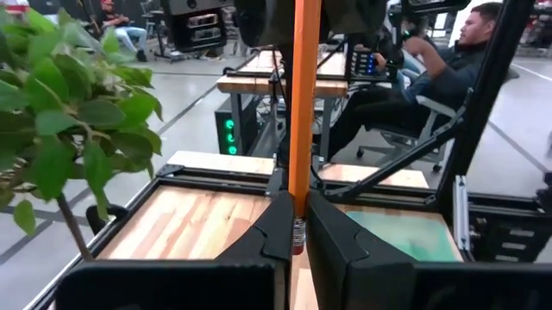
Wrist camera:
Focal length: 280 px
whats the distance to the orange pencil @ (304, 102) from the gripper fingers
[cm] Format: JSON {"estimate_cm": 4.1}
